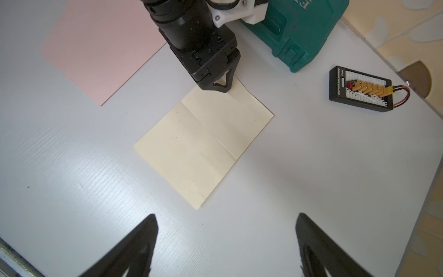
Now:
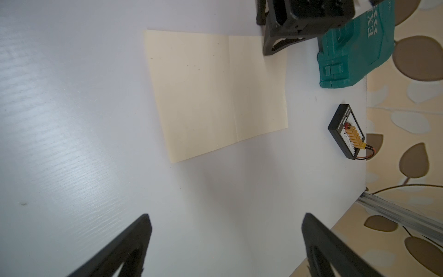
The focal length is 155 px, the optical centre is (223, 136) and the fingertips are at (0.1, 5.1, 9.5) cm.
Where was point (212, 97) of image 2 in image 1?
[194, 144]
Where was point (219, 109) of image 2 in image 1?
[205, 148]
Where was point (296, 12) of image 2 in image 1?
[194, 70]
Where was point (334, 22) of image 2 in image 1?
[225, 50]
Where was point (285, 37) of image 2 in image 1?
[212, 81]
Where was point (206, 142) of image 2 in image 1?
[209, 177]
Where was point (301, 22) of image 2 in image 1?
[201, 71]
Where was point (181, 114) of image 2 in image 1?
[180, 170]
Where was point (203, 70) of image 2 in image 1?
[178, 133]
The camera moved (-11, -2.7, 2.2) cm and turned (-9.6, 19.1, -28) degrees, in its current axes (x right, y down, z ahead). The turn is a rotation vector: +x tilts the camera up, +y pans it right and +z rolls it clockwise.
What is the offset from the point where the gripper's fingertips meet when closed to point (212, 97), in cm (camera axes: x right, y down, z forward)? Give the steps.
In image 1: (194, 144)
Lens distortion: small
Corrected for the turn = (194, 144) rotated by (9.6, -19.1, 28) degrees = (142, 88)
Shift in x = 142 - 212 = -70 px
Pixels from centre = 142 - 223 = -81 px
Depth = (focal length * move right - pixels from centre * move ahead) / shift = (155 * (-11) - (-81) * 2.2) / (-70) = (-1705 - (-178.2)) / (-70) = -1526.8 / (-70) = 21.8 cm
Right of the camera ~ -1.6 cm
Down from the camera ~ -5.1 cm
From the fingertips = (right, down, depth) - fingertips = (-1.6, -5.1, 21.8) - (0.1, 5.1, 9.5) = (-1.7, -10.2, 12.3) cm
Is that point where the fingertips would close? no
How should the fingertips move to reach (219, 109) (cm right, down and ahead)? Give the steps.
In image 1: (205, 148)
Lens distortion: small
Corrected for the turn = (205, 148) rotated by (9.6, -19.1, 28) degrees = (153, 98)
Shift in x = 153 - 219 = -66 px
Pixels from centre = 153 - 223 = -70 px
Depth = (focal length * move right - pixels from centre * move ahead) / shift = (155 * (-11) - (-70) * 2.2) / (-66) = (-1705 - (-154)) / (-66) = -1551 / (-66) = 23.5 cm
Right of the camera ~ -0.6 cm
Down from the camera ~ -3.8 cm
From the fingertips = (right, down, depth) - fingertips = (-0.6, -3.8, 23.5) - (0.1, 5.1, 9.5) = (-0.7, -8.9, 14.0) cm
Is that point where the fingertips would close? no
